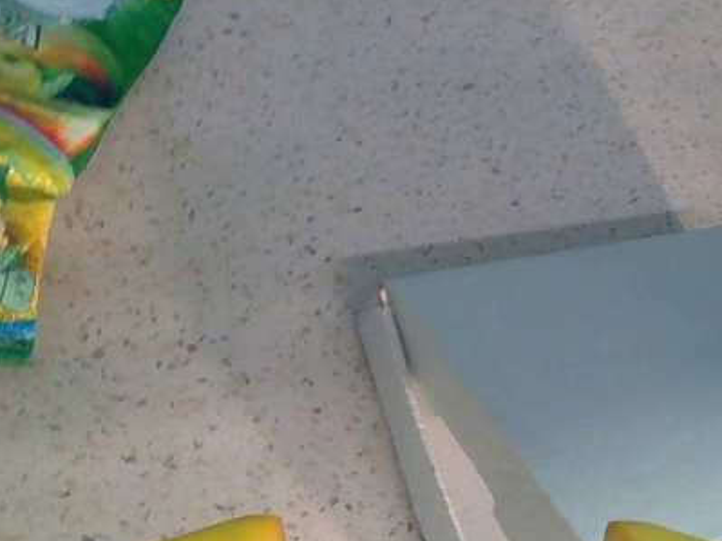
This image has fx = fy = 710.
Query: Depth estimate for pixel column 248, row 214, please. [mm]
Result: The camera is 272 millimeters from pixel column 248, row 214.
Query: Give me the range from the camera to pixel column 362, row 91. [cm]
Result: Close to 31.1 centimeters.
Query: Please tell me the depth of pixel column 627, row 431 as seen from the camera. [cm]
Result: Its depth is about 20.0 centimeters.
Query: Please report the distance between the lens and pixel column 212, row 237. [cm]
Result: About 26.3 centimeters.
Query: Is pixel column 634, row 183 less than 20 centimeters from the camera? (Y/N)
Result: N
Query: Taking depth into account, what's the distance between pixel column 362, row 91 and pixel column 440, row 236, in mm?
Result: My estimate is 72 millimeters.
